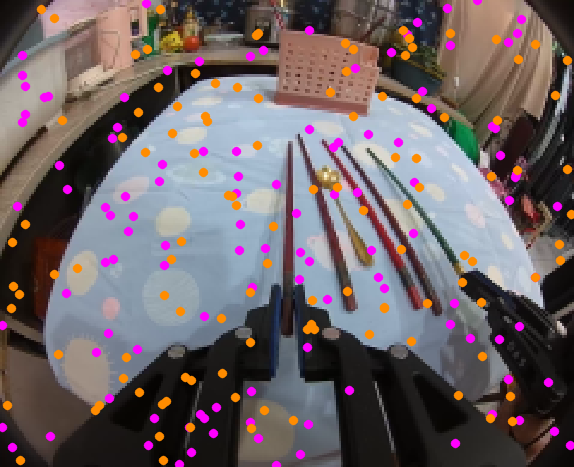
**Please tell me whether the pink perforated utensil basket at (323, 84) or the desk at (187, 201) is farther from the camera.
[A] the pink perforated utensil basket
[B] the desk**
[A]

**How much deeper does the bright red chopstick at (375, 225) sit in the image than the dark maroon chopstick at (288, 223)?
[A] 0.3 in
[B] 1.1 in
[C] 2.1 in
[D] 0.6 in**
[B]

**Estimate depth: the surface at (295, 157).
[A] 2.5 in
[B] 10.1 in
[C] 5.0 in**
[B]

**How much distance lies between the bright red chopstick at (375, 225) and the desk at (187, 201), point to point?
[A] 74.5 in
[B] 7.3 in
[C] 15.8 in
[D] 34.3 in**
[B]

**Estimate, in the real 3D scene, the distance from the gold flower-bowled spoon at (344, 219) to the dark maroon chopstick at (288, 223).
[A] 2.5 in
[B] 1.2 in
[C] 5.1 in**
[A]

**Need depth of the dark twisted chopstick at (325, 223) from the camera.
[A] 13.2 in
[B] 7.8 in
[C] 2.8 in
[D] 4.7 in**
[B]

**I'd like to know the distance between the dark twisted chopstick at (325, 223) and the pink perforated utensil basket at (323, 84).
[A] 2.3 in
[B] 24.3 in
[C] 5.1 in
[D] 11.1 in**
[D]

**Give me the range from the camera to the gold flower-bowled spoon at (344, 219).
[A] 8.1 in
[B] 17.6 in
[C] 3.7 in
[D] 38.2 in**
[A]

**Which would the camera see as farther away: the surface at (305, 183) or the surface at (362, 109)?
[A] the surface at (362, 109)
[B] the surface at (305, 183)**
[A]

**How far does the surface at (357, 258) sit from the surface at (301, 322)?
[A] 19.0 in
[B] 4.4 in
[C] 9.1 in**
[B]

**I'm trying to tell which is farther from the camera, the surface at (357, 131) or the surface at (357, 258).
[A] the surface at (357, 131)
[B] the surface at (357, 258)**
[A]

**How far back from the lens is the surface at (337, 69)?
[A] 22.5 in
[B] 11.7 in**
[B]

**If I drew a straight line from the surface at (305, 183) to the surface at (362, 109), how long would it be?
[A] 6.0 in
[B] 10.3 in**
[B]

